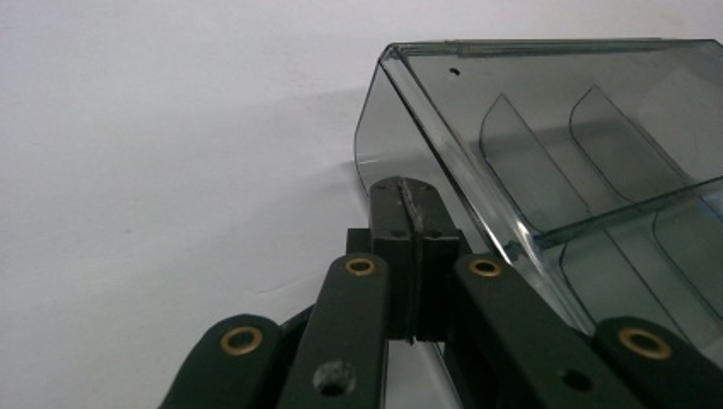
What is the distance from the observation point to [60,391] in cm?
8.7

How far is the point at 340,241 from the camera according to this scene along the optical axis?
5.07 inches

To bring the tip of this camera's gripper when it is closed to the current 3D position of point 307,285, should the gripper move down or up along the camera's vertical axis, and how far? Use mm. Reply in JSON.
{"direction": "down", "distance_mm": 24}

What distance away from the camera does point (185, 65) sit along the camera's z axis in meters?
0.153

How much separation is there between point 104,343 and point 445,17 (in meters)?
0.235

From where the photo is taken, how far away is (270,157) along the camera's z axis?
14.0 centimetres

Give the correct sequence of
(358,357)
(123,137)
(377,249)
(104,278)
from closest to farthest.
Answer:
(358,357), (377,249), (104,278), (123,137)

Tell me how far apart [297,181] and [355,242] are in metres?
0.056

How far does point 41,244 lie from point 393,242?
100mm

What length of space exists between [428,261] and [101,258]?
0.093 metres

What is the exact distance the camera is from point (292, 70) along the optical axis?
0.168 m

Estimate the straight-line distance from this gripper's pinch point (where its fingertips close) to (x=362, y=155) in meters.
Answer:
0.038

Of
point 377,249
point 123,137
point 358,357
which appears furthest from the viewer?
point 123,137

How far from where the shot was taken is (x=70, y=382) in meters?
0.089

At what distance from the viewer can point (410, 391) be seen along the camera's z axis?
108 mm

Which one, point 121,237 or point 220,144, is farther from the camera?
point 220,144

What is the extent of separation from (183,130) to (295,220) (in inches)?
2.15

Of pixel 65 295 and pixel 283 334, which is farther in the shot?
pixel 65 295

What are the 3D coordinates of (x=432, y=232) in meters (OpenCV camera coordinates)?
(0.015, 0.006, 0.080)

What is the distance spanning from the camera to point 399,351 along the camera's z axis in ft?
0.364

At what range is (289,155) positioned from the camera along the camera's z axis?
143 mm

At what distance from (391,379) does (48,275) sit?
99mm

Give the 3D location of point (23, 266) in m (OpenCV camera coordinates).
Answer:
(-0.091, 0.017, 0.099)

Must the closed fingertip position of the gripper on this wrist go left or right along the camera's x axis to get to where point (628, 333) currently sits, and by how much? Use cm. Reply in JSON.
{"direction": "right", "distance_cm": 3.2}

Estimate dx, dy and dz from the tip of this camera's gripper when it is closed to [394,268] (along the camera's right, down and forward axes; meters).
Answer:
(-0.003, 0.012, -0.032)

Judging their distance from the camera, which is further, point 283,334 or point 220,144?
point 220,144

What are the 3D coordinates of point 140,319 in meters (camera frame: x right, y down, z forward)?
(-0.060, 0.031, 0.100)
